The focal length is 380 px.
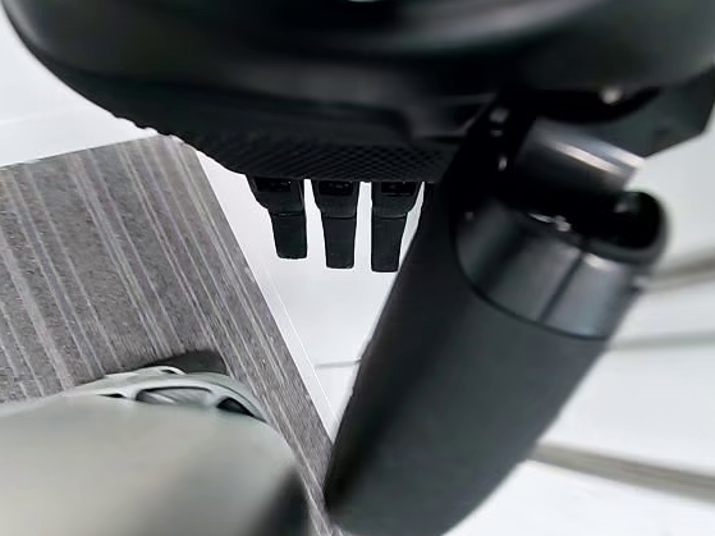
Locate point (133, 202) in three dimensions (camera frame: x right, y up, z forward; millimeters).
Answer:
(-329, 95, 583)

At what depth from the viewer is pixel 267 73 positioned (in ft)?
0.15

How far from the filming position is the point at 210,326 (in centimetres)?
57.7

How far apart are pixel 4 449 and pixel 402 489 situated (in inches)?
4.07

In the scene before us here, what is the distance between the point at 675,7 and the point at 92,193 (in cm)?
67.3

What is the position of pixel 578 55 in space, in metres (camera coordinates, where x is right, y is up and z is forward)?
(0.024, 0.023, 0.043)

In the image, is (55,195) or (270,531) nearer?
(270,531)

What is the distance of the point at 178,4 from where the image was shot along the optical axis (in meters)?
0.04

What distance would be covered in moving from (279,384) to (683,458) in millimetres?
530

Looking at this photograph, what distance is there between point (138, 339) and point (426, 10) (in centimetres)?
60.6

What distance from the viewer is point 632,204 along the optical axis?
0.146 feet

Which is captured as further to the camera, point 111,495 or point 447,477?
point 111,495

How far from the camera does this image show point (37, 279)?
52.2 centimetres

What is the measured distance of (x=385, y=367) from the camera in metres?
0.05

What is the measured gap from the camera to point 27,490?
3.19 inches

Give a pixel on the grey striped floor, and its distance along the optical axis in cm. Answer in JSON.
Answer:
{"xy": [85, 274], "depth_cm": 54.2}

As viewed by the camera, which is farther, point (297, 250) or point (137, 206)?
point (137, 206)

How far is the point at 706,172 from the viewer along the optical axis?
0.320 feet
